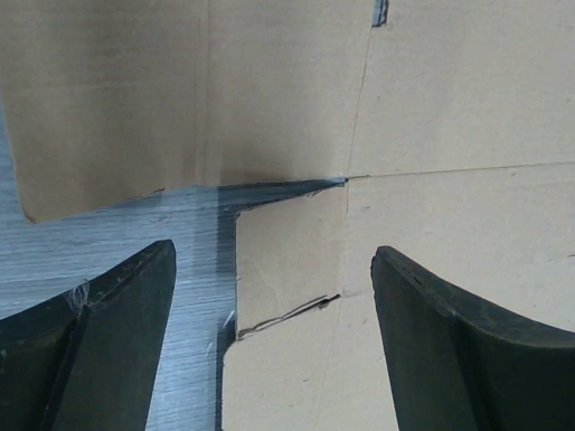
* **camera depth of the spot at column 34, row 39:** 0.124 meters
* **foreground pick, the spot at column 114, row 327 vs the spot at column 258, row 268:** the spot at column 114, row 327
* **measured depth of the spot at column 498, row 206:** 0.230 meters
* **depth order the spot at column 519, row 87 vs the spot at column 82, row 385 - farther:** the spot at column 519, row 87
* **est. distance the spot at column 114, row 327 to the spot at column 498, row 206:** 0.202 meters
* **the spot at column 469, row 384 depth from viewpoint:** 0.077 meters
